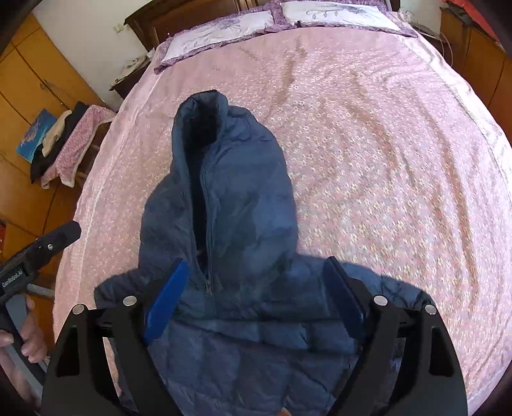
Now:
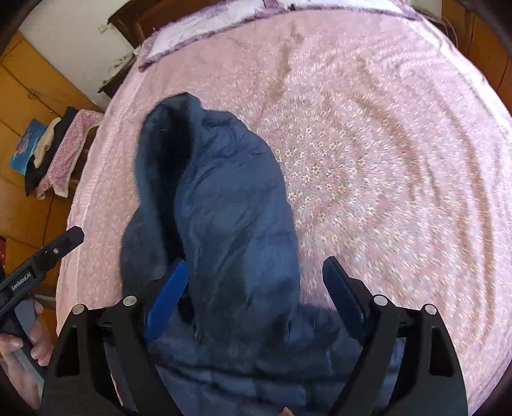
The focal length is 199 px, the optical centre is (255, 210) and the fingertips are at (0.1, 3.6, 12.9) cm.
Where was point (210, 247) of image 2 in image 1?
[226, 206]
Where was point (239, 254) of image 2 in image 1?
[250, 209]
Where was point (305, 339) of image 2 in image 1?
[304, 277]
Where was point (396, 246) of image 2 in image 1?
[375, 213]
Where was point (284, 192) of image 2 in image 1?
[286, 172]
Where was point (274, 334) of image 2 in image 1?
[277, 273]
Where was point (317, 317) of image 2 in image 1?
[313, 260]
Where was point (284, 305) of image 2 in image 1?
[285, 247]
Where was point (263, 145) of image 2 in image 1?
[270, 135]
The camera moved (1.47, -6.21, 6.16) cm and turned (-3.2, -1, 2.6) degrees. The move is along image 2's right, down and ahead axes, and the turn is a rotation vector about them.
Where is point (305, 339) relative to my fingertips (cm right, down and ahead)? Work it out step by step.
Match in image 1: (304, 277)
Lens distortion: too large to triangulate
Depth: about 15.4 cm
Right of the camera: about 4.8 cm
Down from the camera: about 12.2 cm
From the fingertips = (right, down, depth) - fingertips = (4.8, 12.2, 15.4) - (0.1, 3.6, 12.9) = (4.7, 8.6, 2.5) cm
Would closing now pinch that exact spot? no
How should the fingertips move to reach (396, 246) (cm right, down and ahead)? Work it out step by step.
Match in image 1: (375, 213)
Lens distortion: too large to triangulate
Depth: about 19.8 cm
Right of the camera: about 17.5 cm
Down from the camera: about 4.5 cm
From the fingertips = (right, down, depth) - fingertips = (17.5, 4.5, 19.8) - (0.1, 3.6, 12.9) = (17.4, 0.9, 6.9) cm
Would closing now pinch that exact spot? no
